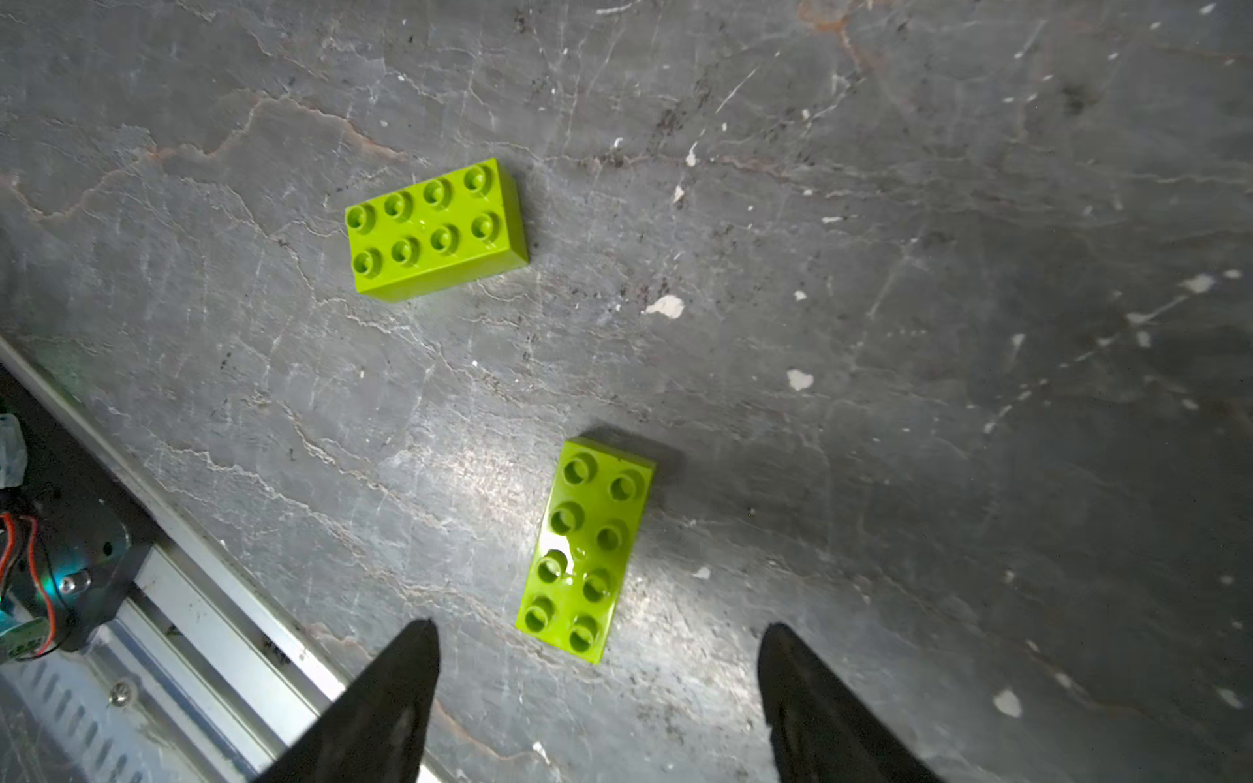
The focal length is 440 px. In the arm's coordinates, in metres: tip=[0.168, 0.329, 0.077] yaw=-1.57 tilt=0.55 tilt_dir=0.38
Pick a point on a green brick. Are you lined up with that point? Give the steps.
Green brick: at (585, 549)
Going straight down, the gripper lands at: (628, 564)
Error right in the picture ≈ -0.014 m
Error up in the picture ≈ 0.004 m
Picture right, in the arm's axes = (cos(yaw), sin(yaw)) = (cos(-1.57), sin(-1.57)) = (0.001, -1.000)
Picture up, in the arm's axes = (-sin(yaw), cos(yaw)) = (1.000, 0.001)
Move = error right × picture right + error up × picture up = -0.014 × (0.001, -1.000) + 0.004 × (1.000, 0.001) = (0.004, 0.014) m
New position = tip + move = (0.168, 0.329) + (0.004, 0.014) = (0.172, 0.343) m
Distance to move = √(0.004² + 0.014²) = 0.015 m
Lined up (within 0.02 m)? 0.015 < 0.02, so yes
